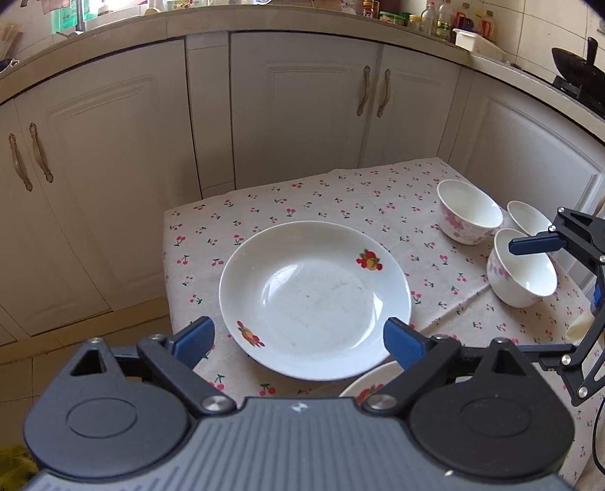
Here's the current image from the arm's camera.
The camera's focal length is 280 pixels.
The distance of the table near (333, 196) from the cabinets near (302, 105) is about 32.6 cm.
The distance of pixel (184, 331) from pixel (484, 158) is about 100.0 cm.
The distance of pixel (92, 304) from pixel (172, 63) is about 70.4 cm.
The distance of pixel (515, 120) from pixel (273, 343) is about 91.1 cm.
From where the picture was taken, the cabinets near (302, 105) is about 60.2 cm away.
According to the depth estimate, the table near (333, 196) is 41.7 cm from the camera.
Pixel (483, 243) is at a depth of 36.7 cm.
